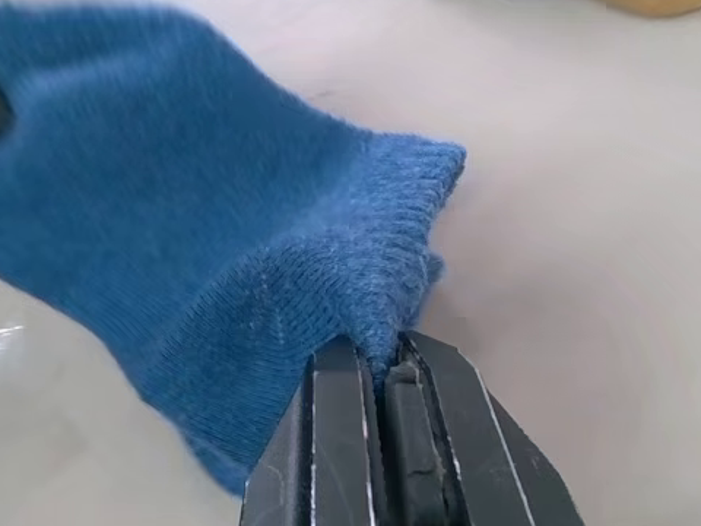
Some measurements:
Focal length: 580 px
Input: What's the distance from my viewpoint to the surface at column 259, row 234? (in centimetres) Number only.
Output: 13.9
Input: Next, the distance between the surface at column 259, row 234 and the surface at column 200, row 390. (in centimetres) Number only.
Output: 4.0
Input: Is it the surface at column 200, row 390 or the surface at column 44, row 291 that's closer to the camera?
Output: surface at column 200, row 390
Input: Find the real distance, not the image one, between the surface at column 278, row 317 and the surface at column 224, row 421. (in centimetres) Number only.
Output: 2.6
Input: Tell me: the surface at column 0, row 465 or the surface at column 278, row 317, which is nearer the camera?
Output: surface at column 278, row 317
